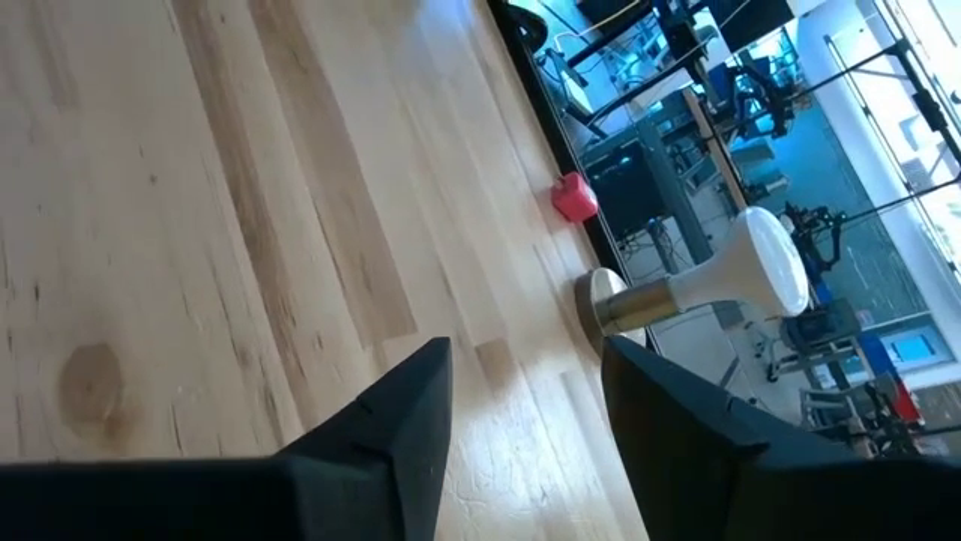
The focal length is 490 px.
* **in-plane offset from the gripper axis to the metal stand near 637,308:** 124 mm to the right and 136 mm down
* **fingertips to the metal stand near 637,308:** 367 mm
